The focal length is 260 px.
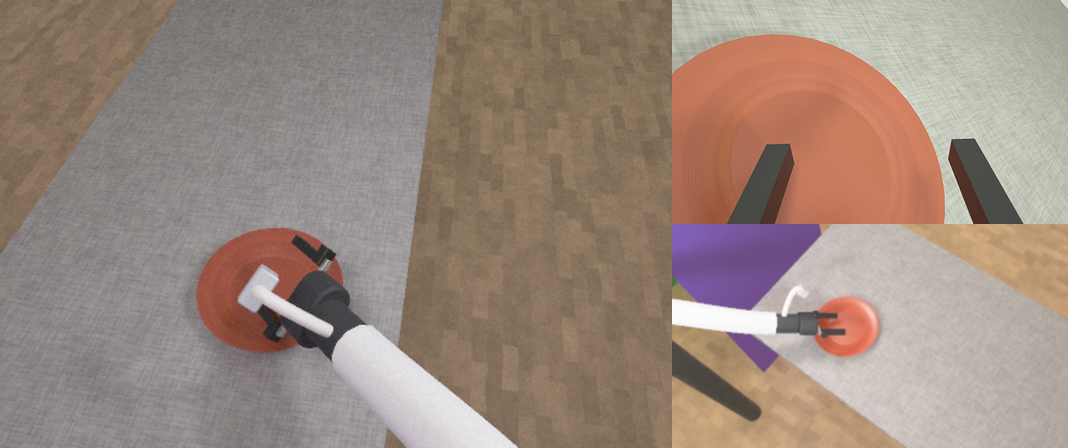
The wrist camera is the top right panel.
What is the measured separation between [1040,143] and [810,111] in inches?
13.79

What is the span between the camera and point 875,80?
0.762ft

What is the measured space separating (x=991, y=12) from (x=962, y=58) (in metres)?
0.28

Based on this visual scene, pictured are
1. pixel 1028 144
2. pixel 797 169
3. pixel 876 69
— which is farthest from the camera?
pixel 1028 144

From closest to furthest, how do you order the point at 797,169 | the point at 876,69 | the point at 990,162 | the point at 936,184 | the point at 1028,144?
1. the point at 797,169
2. the point at 936,184
3. the point at 876,69
4. the point at 990,162
5. the point at 1028,144

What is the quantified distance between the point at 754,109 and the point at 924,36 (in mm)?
257

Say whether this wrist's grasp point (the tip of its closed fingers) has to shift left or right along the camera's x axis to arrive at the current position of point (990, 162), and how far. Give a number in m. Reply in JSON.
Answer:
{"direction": "right", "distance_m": 0.132}

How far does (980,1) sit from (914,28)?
0.32 meters

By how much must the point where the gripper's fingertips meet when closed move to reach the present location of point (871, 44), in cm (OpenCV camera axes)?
(0.2, -9.3, 14.4)

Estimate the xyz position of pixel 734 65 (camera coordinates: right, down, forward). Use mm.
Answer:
(-86, -30, 168)

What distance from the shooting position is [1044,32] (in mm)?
764

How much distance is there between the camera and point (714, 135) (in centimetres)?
14.6

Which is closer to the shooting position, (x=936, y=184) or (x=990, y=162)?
(x=936, y=184)

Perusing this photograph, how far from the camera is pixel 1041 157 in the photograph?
36.3 centimetres

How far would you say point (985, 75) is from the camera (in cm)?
39.9

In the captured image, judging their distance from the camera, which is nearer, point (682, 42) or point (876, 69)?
point (682, 42)

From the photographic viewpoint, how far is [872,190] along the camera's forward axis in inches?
7.42

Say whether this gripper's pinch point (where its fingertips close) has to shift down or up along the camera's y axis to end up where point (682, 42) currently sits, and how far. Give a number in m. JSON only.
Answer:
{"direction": "up", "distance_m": 0.066}

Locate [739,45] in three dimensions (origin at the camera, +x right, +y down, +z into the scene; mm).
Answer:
(-86, -44, 174)

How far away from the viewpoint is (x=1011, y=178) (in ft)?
0.98

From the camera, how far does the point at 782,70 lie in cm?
19.1

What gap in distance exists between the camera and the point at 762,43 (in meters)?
0.18

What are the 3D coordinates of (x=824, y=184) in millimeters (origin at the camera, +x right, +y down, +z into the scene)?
(-30, 47, 171)

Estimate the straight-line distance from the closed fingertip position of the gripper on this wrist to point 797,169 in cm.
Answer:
5.6

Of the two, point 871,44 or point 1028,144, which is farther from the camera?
point 1028,144

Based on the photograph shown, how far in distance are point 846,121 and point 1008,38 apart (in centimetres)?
48.7

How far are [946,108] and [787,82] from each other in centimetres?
18.2
